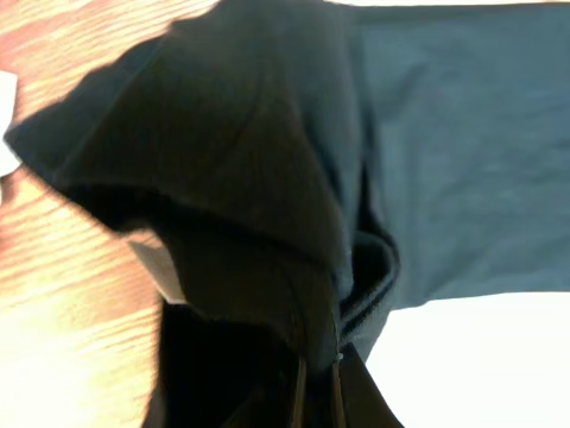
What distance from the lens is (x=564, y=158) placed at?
272 mm

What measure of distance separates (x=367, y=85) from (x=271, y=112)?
74mm

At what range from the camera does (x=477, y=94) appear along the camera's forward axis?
0.264 metres

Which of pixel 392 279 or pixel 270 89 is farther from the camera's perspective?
pixel 392 279

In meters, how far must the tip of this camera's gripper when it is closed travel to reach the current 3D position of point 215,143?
0.164

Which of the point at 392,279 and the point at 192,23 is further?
the point at 392,279

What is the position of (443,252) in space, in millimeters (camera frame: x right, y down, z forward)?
(124, 30, 291)

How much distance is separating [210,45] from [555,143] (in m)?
0.256

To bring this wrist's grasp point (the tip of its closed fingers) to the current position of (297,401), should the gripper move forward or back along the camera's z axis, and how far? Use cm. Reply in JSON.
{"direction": "back", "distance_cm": 3.3}

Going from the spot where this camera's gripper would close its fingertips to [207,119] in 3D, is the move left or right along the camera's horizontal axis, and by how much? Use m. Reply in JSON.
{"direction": "left", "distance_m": 0.055}

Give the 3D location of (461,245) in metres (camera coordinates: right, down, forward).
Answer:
(0.138, 0.025, 0.289)

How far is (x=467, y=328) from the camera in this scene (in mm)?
314

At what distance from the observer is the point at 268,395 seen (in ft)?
0.209

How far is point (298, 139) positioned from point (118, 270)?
17.5 cm

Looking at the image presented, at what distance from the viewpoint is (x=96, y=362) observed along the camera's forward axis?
33.3 centimetres

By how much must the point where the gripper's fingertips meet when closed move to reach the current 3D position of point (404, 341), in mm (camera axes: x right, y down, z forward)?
(93, 75, 224)

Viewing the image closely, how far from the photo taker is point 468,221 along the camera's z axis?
0.285m

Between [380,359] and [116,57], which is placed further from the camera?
[380,359]

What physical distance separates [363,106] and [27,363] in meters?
0.337

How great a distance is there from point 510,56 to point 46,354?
0.424 meters

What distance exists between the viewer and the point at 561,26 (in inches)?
9.80

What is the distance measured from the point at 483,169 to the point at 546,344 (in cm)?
17.3

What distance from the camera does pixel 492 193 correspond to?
0.917ft

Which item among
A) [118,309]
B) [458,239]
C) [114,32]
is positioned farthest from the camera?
[118,309]

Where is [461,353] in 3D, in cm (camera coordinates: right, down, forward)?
(15.4, 12.2, 32.1)

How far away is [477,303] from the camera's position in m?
0.307

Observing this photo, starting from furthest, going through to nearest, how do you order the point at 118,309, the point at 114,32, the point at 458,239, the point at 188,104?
1. the point at 118,309
2. the point at 458,239
3. the point at 114,32
4. the point at 188,104
